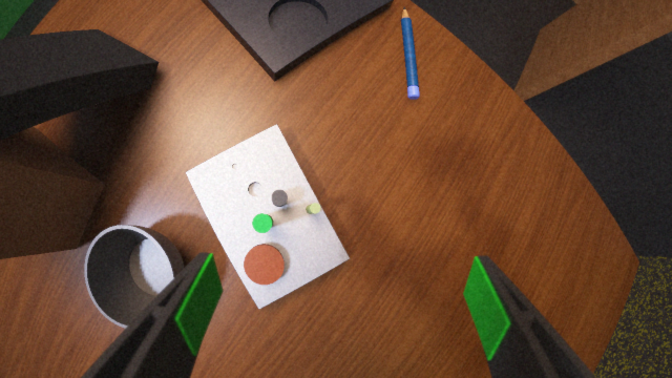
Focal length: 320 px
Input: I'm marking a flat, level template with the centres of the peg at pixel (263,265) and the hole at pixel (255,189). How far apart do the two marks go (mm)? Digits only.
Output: 55
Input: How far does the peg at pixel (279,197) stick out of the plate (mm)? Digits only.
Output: 27
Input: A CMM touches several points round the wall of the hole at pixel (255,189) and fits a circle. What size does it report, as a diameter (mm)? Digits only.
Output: 11
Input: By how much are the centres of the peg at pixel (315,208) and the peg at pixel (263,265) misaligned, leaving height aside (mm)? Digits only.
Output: 53
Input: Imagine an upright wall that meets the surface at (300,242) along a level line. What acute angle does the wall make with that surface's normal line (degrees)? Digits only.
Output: 0
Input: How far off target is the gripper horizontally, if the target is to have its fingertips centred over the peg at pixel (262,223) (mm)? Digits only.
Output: 31
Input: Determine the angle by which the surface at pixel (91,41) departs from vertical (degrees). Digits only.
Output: 34
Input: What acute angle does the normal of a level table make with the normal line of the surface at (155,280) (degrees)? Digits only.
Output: 0
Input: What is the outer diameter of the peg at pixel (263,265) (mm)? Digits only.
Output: 29
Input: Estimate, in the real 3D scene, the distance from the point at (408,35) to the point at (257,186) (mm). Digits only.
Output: 203
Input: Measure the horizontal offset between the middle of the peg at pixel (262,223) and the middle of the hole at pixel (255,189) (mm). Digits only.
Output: 25
